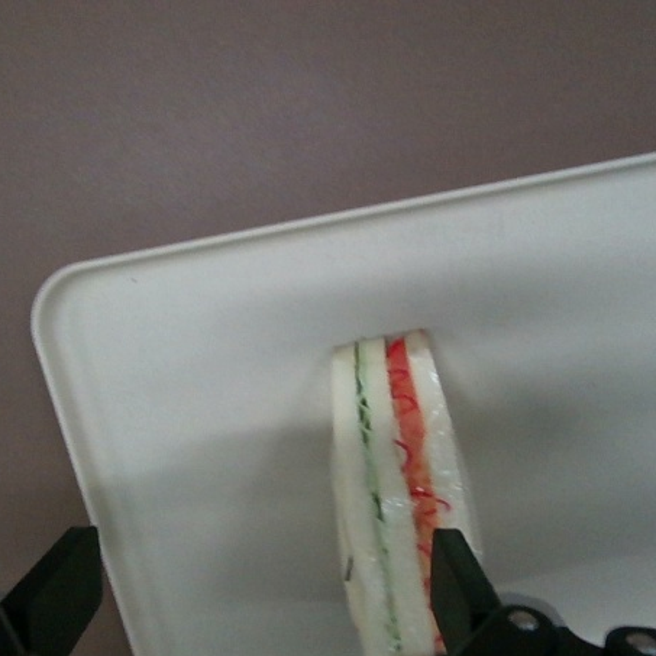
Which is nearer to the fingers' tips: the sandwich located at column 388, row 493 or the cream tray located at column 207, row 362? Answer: sandwich
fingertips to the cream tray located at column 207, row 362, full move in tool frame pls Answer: 1.6 inches left, then 1.1 inches up, then 5.1 inches forward
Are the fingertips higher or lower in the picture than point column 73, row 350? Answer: lower
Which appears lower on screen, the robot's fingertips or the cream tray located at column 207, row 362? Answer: the robot's fingertips
